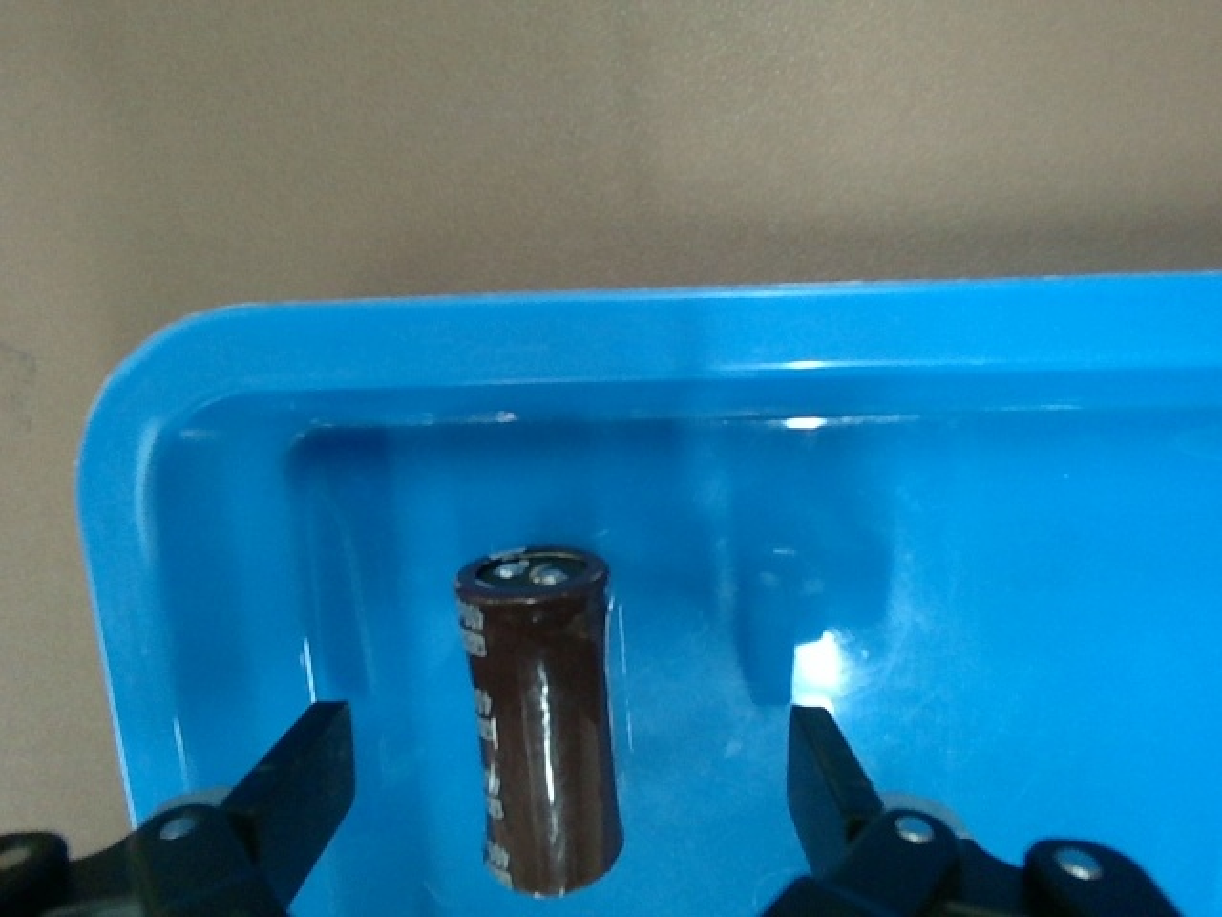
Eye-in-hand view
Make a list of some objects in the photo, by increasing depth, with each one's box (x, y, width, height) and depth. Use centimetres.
- brown cylindrical capacitor: [454, 548, 168, 348], 13.2 cm
- blue plastic tray: [80, 275, 1142, 642], 15.0 cm

